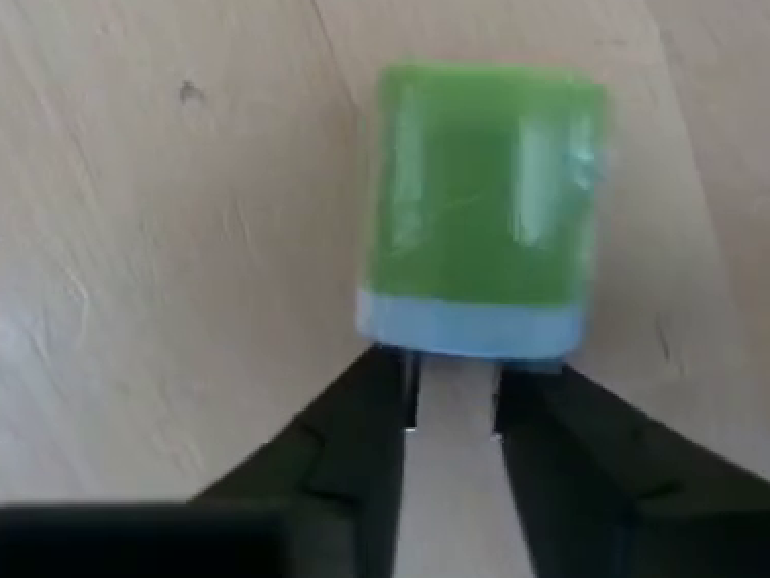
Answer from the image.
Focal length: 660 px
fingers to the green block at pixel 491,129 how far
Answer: roughly 4.5 cm
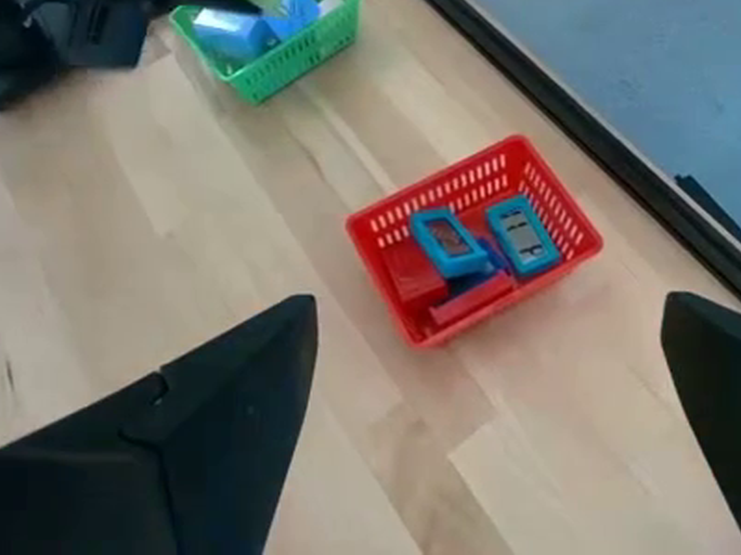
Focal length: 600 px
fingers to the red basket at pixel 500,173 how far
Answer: roughly 37.7 cm
